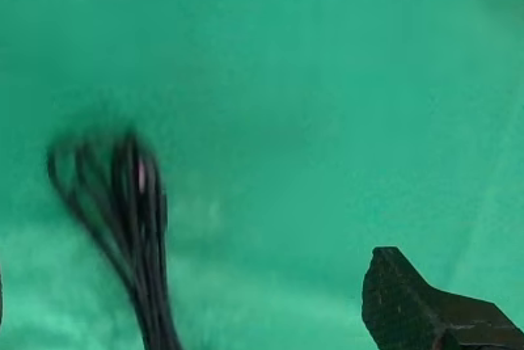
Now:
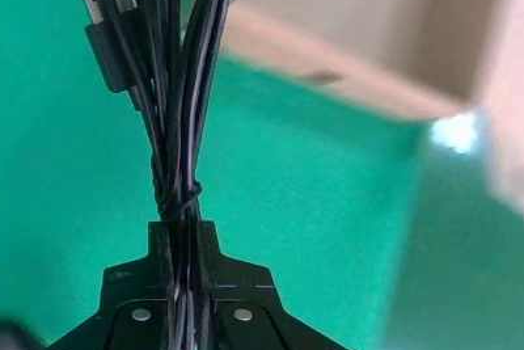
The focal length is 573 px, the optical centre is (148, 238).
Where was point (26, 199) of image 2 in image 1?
[313, 132]
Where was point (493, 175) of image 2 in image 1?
out of view
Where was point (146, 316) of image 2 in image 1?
on the gripper
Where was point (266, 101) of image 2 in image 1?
out of view
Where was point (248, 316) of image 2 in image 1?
on the gripper
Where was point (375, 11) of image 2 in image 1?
out of view
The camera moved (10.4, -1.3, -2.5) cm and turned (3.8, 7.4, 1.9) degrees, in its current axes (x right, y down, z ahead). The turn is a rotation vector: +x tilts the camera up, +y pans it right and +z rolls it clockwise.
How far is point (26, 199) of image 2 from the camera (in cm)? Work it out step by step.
In image 1: (313, 132)
Lens distortion: small
With the camera's turn undone = (313, 132) rotated by (-3.8, -7.4, -1.9) degrees = (231, 169)
Disparity in x = 231 − 26 = 205 px
Pixels from centre = 231 − 148 = 83 px
Depth = (focal length × move right − pixels from centre × move ahead) / disparity = (573 × 10.4 − 83 × (-2.5)) / 205 = (5959.2 − (-207.5)) / 205 = 6166.7 / 205 = 30.1 cm
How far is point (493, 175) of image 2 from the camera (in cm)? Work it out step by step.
In image 1: out of view, so can't triangulate
Estimated depth ≈ 41.8 cm
